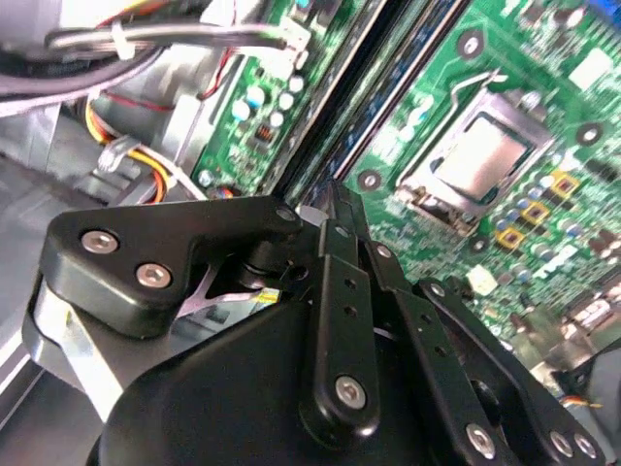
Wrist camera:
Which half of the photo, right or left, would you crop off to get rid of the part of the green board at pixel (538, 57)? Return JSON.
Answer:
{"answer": "right"}
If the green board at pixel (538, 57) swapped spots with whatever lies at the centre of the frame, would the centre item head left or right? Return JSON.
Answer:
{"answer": "right"}
